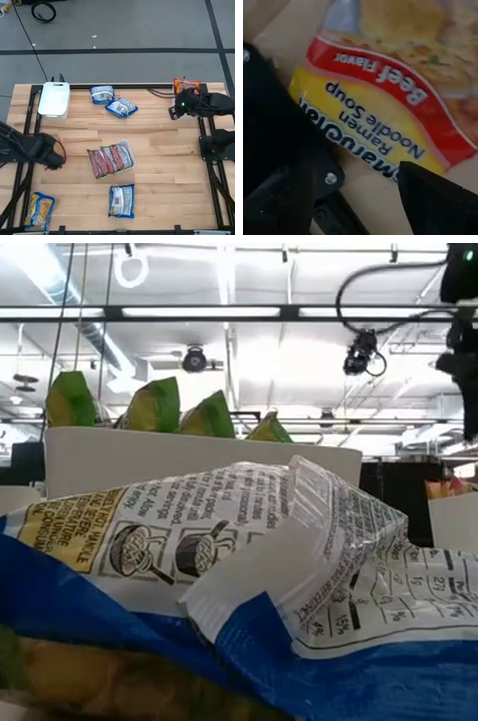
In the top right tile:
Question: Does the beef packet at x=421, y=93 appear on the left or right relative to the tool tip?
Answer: right

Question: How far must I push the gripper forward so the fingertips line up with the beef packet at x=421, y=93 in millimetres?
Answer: 22

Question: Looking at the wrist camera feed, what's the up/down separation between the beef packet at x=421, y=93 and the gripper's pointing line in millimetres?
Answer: up by 33

